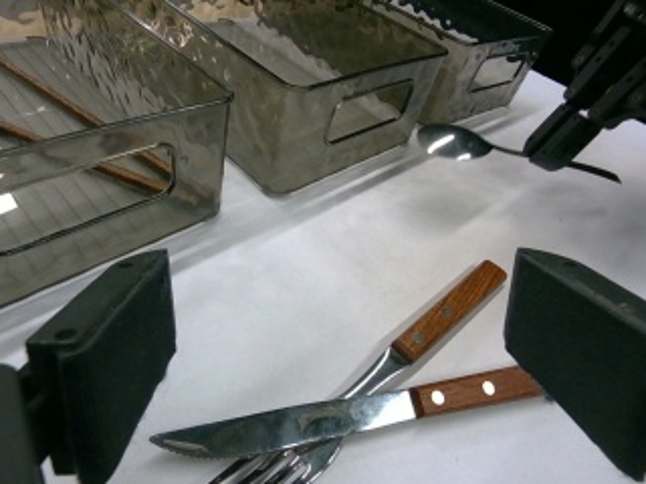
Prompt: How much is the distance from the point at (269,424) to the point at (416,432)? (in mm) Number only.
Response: 66

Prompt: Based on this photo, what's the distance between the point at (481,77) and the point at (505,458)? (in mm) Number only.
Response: 306

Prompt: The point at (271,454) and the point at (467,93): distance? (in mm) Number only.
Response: 331

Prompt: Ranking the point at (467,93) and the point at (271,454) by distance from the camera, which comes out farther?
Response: point at (467,93)

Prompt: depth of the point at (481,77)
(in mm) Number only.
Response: 379

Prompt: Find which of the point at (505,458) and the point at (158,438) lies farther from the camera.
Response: point at (505,458)

